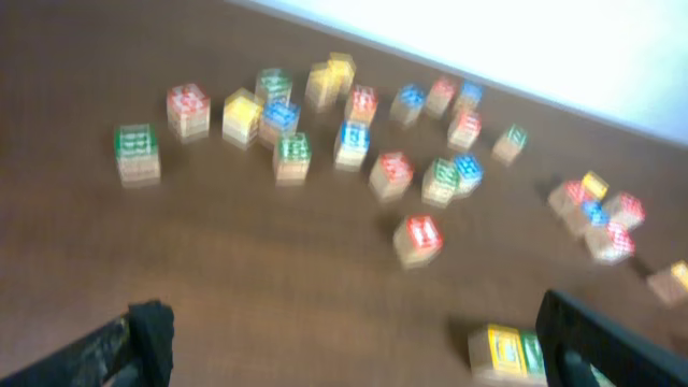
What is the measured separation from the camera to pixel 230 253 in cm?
29.0

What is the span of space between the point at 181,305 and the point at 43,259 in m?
0.101

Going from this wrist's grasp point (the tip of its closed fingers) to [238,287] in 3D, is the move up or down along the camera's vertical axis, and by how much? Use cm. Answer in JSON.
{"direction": "down", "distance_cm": 4.0}

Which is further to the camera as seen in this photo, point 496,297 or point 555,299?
point 496,297

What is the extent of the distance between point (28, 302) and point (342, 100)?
36.7 centimetres

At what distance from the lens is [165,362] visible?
85 mm

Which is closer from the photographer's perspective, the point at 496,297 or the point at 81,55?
the point at 496,297

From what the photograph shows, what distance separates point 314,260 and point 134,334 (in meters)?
0.235

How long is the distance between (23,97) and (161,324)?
14.55 inches

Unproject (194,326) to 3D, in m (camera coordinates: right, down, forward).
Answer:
(-0.108, 0.095, 0.249)

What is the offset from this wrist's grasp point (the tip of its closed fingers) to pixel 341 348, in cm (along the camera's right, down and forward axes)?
(-0.2, 8.6, 17.4)

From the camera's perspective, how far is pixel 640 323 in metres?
0.375

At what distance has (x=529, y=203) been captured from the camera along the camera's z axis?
1.458 feet

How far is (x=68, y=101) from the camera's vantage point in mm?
334

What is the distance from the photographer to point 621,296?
1.286ft

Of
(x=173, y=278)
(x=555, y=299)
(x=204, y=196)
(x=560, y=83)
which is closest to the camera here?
(x=555, y=299)

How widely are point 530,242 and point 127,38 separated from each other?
1.750ft

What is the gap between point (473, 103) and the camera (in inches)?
20.35

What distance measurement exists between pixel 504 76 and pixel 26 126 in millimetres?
667

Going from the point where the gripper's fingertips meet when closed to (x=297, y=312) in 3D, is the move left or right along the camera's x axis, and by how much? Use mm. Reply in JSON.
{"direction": "left", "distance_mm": 37}

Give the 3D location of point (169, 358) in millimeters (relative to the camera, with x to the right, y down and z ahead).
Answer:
(-44, 41, 87)

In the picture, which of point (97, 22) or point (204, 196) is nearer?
point (204, 196)

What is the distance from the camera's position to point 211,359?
9.43 inches

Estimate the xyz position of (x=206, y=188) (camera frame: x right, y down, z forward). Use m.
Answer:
(-0.127, -0.005, 0.320)

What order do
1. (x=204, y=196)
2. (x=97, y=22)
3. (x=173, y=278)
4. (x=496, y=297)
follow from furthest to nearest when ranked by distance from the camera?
1. (x=97, y=22)
2. (x=496, y=297)
3. (x=204, y=196)
4. (x=173, y=278)

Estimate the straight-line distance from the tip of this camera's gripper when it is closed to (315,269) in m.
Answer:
0.212

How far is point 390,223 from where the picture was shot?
1.176 ft
